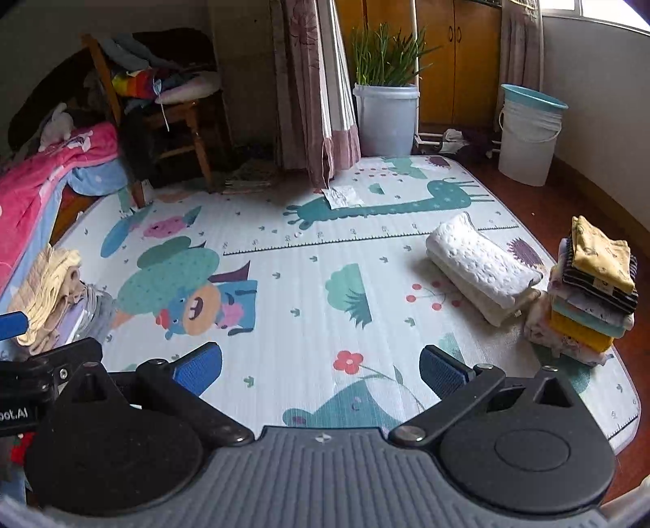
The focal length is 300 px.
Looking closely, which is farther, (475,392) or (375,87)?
(375,87)

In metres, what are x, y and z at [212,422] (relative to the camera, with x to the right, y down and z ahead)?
(-0.024, 0.034, 0.059)

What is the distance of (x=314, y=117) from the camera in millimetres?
834

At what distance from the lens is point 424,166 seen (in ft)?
4.21

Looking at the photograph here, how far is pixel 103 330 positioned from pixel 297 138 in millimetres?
924

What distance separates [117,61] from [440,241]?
142.1 centimetres

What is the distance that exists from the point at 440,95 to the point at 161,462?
6.402 ft

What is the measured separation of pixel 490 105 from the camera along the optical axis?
148.1cm

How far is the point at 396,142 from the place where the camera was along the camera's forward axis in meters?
1.35

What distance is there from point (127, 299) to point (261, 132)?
1.06 m

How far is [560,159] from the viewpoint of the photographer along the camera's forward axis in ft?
3.86

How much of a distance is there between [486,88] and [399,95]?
2.624ft

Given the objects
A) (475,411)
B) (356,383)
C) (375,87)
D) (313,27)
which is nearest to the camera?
(475,411)

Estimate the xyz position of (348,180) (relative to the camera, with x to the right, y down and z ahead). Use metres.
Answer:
(0.125, -0.379, 1.189)

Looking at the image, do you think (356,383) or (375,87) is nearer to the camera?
(356,383)

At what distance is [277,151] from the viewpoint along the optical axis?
123.8 centimetres

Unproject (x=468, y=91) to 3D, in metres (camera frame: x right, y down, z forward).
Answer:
(0.927, -1.117, 1.438)

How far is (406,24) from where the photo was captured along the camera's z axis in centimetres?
116.5

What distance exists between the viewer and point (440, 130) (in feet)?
4.98

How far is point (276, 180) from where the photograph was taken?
1.21m

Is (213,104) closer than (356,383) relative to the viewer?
No

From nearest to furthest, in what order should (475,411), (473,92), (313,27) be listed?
1. (475,411)
2. (313,27)
3. (473,92)

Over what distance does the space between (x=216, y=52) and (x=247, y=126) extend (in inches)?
17.52
